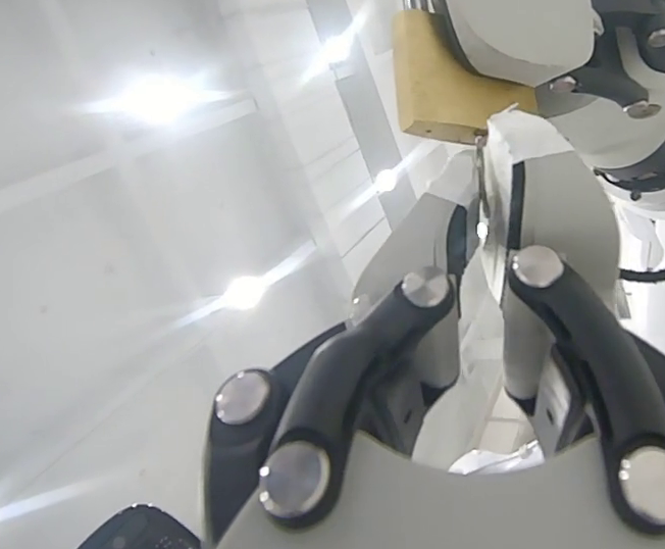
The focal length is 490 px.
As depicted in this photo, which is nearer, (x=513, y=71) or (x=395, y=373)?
(x=395, y=373)

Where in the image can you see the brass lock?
(436, 84)

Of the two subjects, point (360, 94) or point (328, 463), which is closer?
point (328, 463)

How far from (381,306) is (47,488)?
382.9cm

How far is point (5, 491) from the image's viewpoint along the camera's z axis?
127.66 inches

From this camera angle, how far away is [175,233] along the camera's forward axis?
378.8 centimetres

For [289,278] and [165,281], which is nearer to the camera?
[165,281]

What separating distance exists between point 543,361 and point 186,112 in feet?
13.238

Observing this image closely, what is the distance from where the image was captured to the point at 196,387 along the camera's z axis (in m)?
3.924

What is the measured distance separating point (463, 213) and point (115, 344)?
12.365 ft

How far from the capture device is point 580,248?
0.092 meters

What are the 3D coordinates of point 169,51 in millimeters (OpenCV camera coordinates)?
(-1229, -1631, 3657)

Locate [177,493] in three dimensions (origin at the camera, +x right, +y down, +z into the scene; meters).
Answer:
(-0.988, 1.409, 3.868)

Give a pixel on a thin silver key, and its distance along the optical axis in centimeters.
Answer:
(480, 167), 11.5 centimeters

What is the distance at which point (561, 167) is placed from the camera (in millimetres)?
90

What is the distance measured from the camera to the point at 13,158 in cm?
315.8

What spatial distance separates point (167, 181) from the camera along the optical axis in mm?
3723

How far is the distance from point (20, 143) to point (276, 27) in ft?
6.599

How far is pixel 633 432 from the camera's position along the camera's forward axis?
0.062 m
